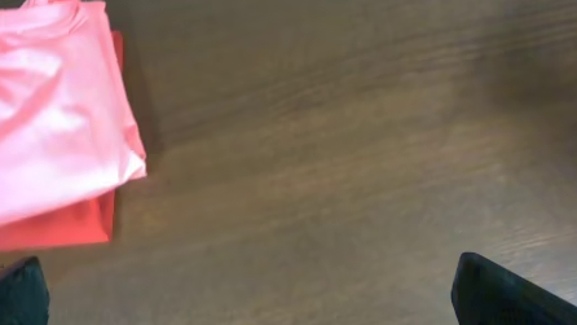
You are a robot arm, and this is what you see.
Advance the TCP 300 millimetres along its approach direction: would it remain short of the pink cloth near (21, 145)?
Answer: No.
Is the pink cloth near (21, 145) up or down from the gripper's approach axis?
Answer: Down.
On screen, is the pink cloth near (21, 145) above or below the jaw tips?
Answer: Above.
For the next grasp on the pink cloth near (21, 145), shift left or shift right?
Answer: left
